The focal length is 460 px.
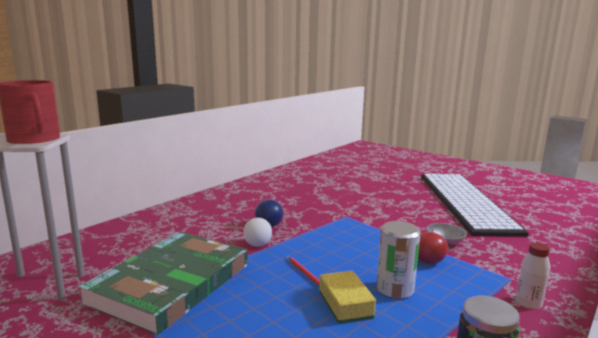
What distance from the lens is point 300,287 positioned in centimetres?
82.2

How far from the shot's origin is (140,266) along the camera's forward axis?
2.673ft

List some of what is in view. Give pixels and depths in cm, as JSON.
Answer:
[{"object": "book", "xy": [164, 281], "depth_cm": 76.8}, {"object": "sponge", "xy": [347, 297], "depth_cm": 73.1}, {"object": "bowl", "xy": [448, 233], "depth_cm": 104.1}, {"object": "ball", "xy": [269, 211], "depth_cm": 104.0}]

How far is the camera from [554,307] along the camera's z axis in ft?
2.569

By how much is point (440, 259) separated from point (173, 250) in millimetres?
519

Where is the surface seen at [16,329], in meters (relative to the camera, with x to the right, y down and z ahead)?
(-0.436, 0.246, 0.694)

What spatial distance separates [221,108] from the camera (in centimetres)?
132.0

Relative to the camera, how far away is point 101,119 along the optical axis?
2.127 meters

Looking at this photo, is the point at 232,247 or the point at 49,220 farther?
the point at 232,247

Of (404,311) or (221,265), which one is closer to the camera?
(404,311)

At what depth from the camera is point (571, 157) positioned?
2.435 meters

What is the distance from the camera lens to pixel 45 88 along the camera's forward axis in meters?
0.708

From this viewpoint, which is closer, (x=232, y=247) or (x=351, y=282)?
(x=351, y=282)

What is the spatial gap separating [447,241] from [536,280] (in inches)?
8.97

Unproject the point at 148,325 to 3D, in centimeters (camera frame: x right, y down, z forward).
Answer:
(-23.0, 23.9, 69.2)

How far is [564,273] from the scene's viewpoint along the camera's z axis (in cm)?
89.7

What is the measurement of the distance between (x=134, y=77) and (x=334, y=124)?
1.258 metres

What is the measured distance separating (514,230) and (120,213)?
3.079 ft
